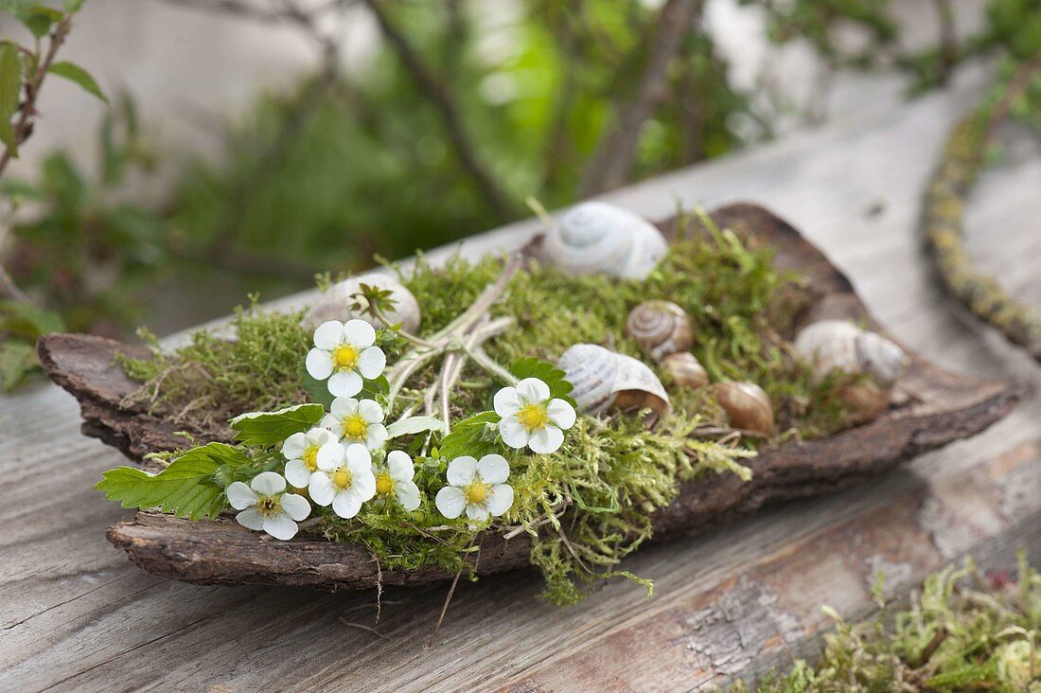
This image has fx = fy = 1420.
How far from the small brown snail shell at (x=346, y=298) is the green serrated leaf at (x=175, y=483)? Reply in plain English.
About 6.9 centimeters, straight-line.
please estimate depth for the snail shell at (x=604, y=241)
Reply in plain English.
The snail shell at (x=604, y=241) sits about 41.2 centimeters away.
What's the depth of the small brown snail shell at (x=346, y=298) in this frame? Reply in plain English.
Somewhere near 35.9 centimeters.
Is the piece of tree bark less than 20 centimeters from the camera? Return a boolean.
False
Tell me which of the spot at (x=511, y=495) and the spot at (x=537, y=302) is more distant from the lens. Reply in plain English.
My answer is the spot at (x=537, y=302).
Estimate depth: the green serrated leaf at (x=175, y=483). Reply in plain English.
31.7 centimeters.
